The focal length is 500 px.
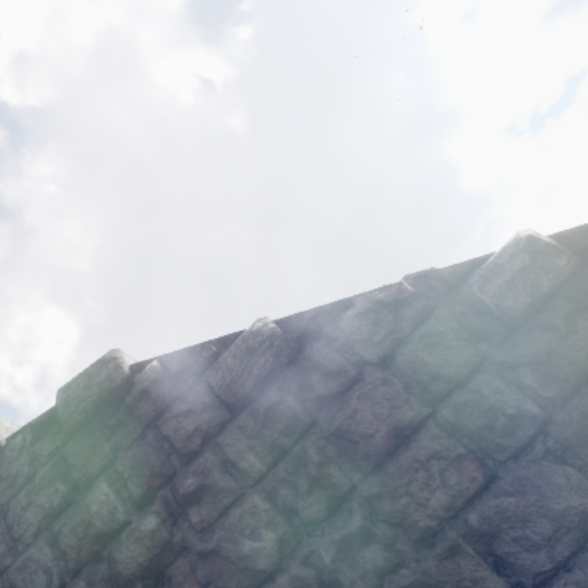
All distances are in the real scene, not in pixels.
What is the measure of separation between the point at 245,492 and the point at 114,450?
3.92 ft

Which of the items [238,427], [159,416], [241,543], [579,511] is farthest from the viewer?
[159,416]

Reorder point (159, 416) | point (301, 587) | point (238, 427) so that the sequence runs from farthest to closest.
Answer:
1. point (159, 416)
2. point (238, 427)
3. point (301, 587)

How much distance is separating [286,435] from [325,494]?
0.46m

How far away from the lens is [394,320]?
353cm

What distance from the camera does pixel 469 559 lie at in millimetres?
2705

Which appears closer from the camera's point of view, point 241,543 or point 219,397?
point 241,543

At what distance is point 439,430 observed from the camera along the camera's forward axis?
10.1 feet

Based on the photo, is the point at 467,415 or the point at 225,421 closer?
the point at 467,415

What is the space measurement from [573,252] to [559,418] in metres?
1.09

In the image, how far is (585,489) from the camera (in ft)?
8.91

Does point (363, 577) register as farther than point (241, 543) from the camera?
No

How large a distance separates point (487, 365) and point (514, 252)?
2.61ft

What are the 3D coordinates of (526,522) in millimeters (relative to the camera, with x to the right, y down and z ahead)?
(1213, 1219, 2716)

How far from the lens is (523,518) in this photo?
273cm

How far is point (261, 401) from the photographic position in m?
3.54

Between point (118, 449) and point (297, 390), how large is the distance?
1502 mm

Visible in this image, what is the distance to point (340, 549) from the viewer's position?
2.91 m

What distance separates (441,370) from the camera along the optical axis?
326cm

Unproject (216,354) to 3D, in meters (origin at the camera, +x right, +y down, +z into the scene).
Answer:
(-0.63, 0.49, 3.86)

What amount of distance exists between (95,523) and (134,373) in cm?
117

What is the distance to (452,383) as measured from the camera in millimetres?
3193

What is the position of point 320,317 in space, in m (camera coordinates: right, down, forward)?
(0.18, 0.19, 3.73)
